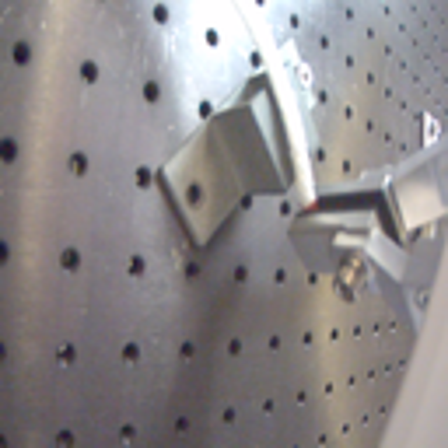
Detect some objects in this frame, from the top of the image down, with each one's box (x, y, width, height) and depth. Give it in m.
- grey metal bracket: [161, 46, 157, 199], 0.145 m
- grey metal bracket: [420, 112, 21, 35], 0.281 m

